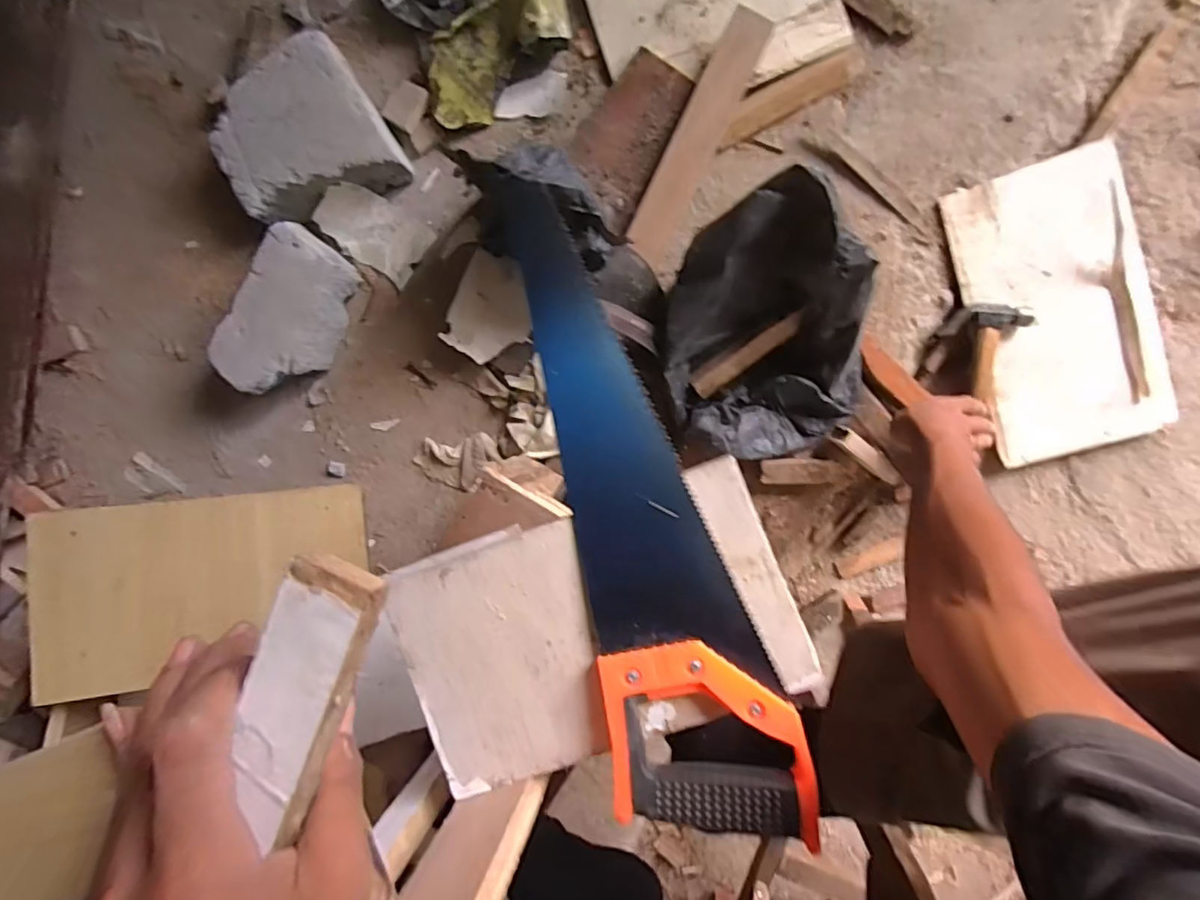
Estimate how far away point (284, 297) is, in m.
0.73
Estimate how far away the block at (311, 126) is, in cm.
74.9
